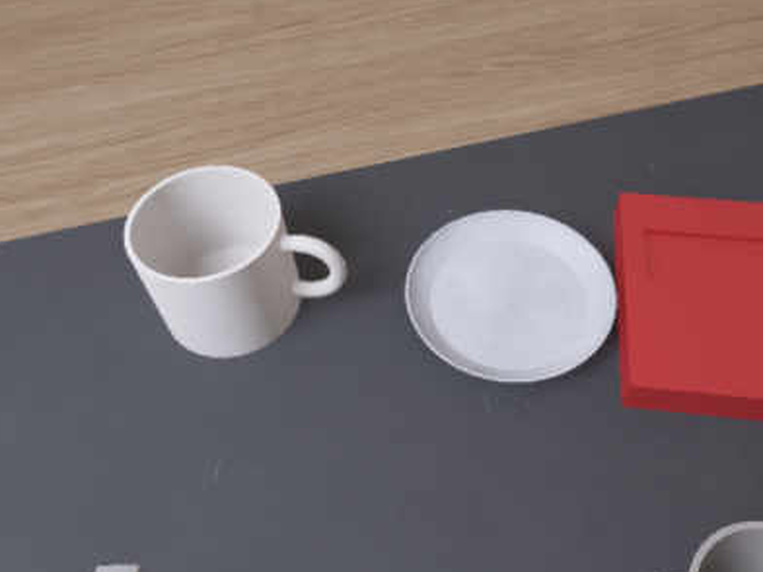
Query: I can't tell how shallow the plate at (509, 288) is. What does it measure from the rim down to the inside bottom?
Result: 1.4 centimeters
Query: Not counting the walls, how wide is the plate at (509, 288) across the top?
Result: 13.2 centimeters
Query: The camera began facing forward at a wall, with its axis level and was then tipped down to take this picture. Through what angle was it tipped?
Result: 54 deg
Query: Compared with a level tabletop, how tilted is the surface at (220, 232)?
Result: 90 deg
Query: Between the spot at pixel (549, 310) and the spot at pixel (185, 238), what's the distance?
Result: 24.7 centimeters
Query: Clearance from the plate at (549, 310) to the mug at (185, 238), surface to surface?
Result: 4.1 centimeters
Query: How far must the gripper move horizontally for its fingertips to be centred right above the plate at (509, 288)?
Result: 24.8 centimeters
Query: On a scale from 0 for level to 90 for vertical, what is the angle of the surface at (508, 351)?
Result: 0 deg
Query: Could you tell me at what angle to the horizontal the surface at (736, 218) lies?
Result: 0 deg
